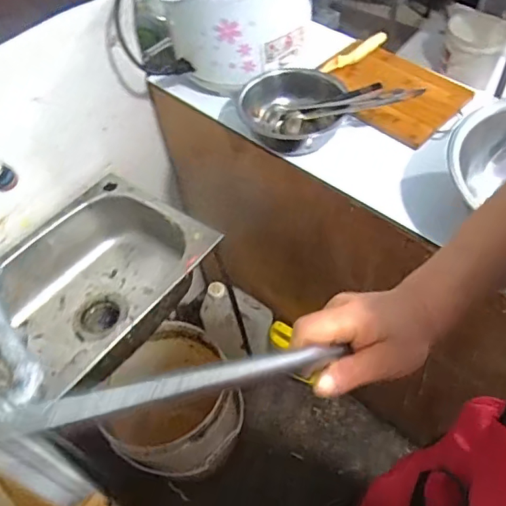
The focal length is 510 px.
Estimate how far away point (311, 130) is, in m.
0.915
